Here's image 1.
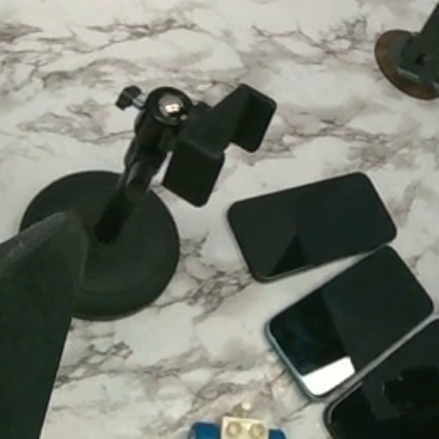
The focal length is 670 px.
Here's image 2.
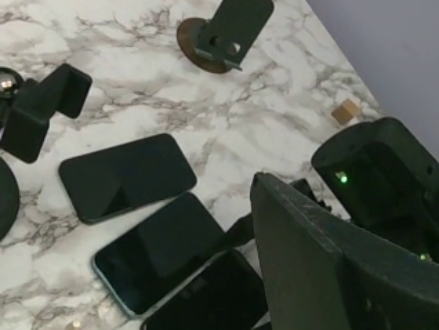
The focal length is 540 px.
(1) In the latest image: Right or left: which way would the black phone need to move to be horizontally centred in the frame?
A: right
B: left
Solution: A
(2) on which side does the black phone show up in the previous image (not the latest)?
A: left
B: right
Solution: B
